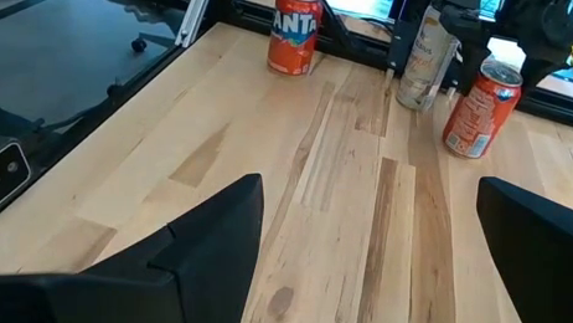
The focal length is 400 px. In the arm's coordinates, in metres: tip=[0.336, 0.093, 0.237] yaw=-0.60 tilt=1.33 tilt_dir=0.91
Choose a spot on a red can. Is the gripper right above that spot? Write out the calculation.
Red can: at (485, 107)
Spot straight below the gripper: below the image
Error right in the image ~ 0.206 m
Error up in the image ~ 0.341 m
Image right, in the arm's axes = (cos(yaw), sin(yaw)) = (cos(-0.60), sin(-0.60)) = (0.825, -0.565)
Image up, in the arm's axes = (-sin(yaw), cos(yaw)) = (0.565, 0.825)
Move = error right * image right + error up * image up = 0.206 * (0.825, -0.565) + 0.341 * (0.565, 0.825) = (0.363, 0.165) m
Target = tip + move = (0.336, 0.093) + (0.363, 0.165) = (0.699, 0.258) m
Length of the move = sqrt(0.363**2 + 0.165**2) = 0.399 m
Lined up (within 0.02 m)? 0.399 >= 0.02, so no
